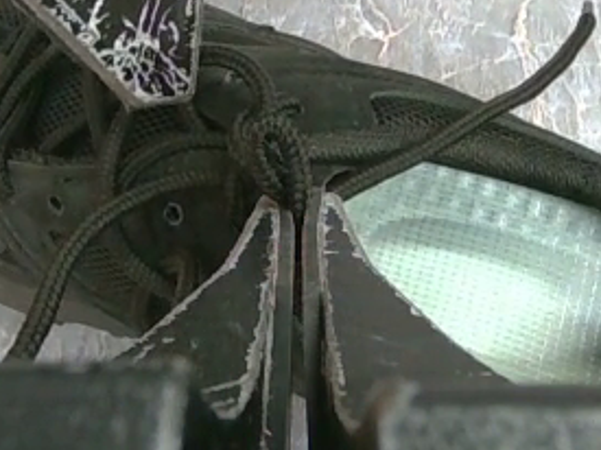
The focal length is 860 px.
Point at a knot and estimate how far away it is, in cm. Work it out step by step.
Location: (267, 147)
Edge pixels: (252, 176), (304, 143)
Apparent size = sqrt((304 - 252)^2 + (176 - 143)^2) = 62 px
Physical size: about 1.1 cm
Depth = focal length * physical size / apparent size = 860 * 1.1 / 62 = 15.3 cm
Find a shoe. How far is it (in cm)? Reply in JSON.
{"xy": [77, 208], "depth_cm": 17.7}
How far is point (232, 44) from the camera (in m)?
0.193
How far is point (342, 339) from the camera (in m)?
0.086
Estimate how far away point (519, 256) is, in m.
0.209
